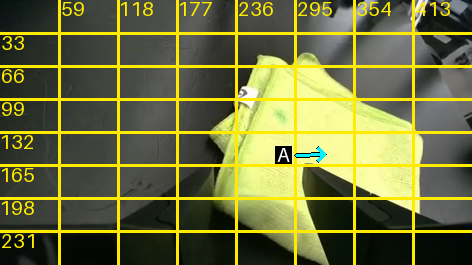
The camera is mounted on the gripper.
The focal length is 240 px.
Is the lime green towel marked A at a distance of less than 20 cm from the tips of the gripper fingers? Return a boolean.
true

